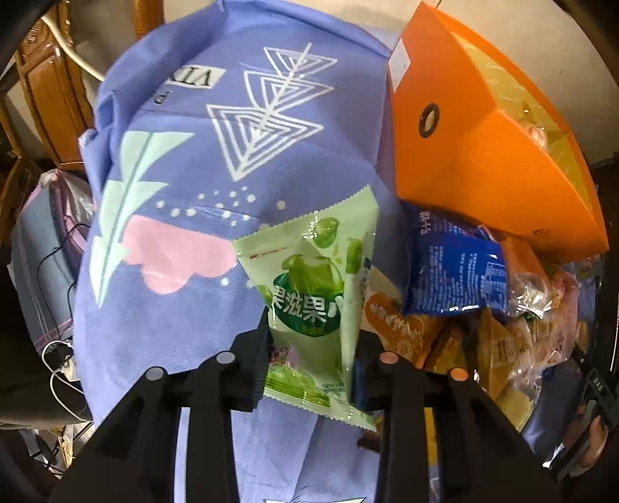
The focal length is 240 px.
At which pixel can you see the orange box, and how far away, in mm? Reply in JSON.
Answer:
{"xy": [480, 163], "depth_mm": 104}

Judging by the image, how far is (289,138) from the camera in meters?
0.174

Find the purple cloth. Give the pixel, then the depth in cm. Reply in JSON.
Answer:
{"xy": [186, 310], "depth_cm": 13.8}

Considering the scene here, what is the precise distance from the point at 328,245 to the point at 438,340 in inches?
4.71

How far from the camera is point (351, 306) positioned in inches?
3.25

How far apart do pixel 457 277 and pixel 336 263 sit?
104 mm

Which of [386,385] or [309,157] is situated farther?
[309,157]

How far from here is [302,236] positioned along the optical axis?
9.0cm

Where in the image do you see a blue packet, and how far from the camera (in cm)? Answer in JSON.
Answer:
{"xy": [457, 271], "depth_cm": 13.6}

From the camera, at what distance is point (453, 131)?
103 mm

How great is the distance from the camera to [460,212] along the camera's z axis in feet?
0.534

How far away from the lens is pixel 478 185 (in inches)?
4.90

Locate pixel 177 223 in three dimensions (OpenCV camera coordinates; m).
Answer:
(-0.089, -0.021, 0.147)

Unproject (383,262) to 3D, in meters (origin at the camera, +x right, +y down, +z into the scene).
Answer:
(0.055, 0.005, 0.164)

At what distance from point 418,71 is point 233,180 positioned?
0.591ft

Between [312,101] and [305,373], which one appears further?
[312,101]

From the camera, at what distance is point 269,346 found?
94 mm

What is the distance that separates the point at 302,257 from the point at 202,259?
88 mm

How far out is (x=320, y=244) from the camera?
0.288 ft

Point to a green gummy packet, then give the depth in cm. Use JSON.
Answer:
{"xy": [313, 294], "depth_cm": 8.8}
